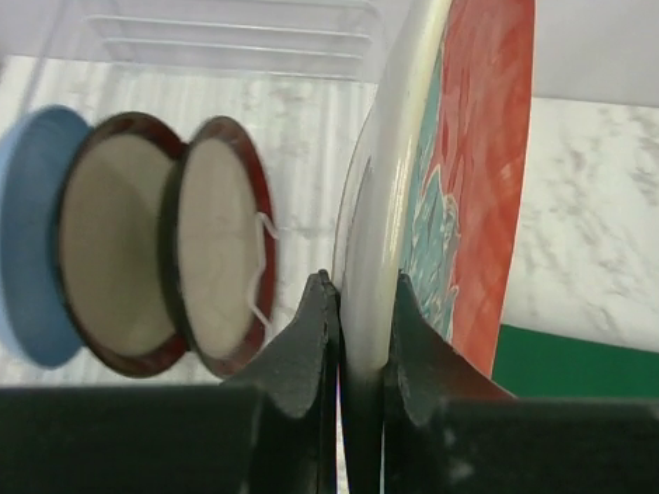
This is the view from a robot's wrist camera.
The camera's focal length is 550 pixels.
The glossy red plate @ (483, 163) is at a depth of 23.1cm.
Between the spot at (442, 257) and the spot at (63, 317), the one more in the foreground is the spot at (442, 257).
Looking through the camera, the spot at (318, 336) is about 10.0cm away.
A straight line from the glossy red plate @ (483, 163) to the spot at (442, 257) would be 5.0cm long.
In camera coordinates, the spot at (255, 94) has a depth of 62.5cm.
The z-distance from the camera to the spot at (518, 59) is 21.8cm.
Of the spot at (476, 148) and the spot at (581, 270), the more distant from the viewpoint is the spot at (581, 270).
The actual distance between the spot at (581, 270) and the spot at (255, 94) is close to 40.2cm.
